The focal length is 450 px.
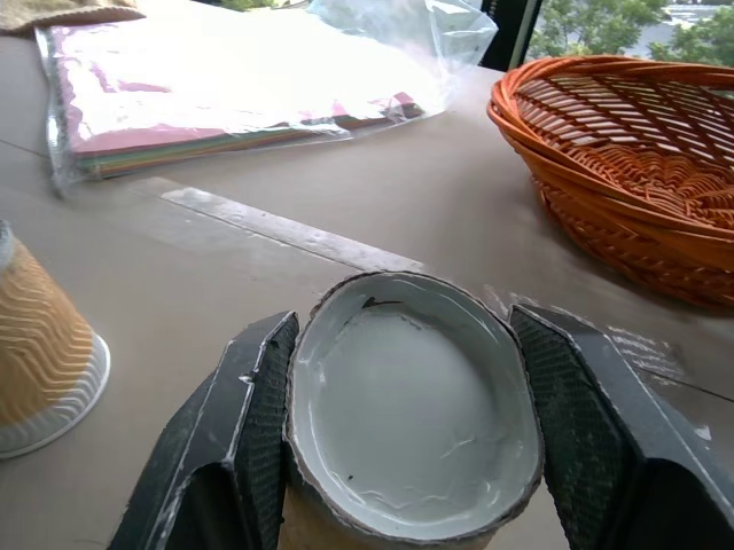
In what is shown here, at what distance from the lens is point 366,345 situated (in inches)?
3.78

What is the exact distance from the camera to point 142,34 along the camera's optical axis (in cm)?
47.4

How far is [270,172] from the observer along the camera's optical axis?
1.099 feet

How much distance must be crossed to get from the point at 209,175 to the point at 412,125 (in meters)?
0.180

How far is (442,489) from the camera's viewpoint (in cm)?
7.9

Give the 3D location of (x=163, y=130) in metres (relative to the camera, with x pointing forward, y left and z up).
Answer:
(0.335, 0.148, 0.108)

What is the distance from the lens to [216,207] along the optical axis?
0.303 metres

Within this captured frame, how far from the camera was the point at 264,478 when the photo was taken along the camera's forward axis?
6.9 centimetres

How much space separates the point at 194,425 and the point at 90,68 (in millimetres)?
455

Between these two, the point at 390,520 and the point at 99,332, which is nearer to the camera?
the point at 390,520

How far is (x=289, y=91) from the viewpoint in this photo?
407 millimetres

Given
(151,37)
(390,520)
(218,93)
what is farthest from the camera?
(151,37)

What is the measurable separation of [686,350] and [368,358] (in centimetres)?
22.7

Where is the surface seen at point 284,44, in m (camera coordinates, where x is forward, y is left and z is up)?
(0.484, 0.083, 0.248)

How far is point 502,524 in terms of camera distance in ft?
0.242

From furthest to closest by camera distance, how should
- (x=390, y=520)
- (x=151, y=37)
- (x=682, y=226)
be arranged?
(x=151, y=37), (x=682, y=226), (x=390, y=520)

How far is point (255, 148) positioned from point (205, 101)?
65 millimetres

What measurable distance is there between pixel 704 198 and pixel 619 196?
0.495 ft

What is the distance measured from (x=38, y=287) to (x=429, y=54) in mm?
387

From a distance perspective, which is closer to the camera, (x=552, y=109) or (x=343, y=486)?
(x=343, y=486)

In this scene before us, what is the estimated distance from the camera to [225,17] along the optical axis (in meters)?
0.535

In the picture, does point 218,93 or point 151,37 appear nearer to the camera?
point 218,93

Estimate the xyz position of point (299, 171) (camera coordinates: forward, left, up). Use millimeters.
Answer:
(338, 46, 77)
